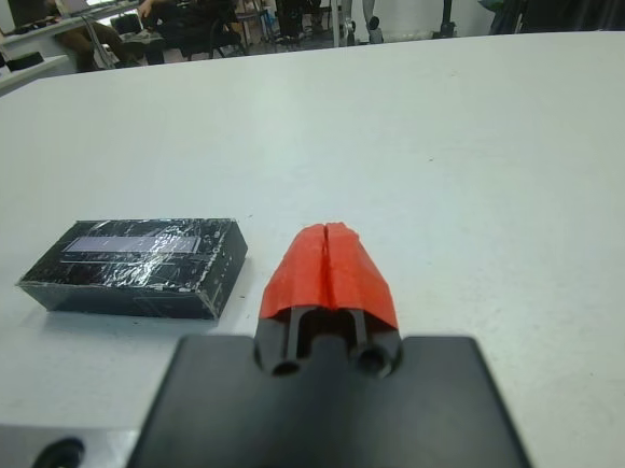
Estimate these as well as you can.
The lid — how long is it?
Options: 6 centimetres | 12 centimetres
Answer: 12 centimetres
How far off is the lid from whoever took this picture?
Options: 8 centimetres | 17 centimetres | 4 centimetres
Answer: 17 centimetres
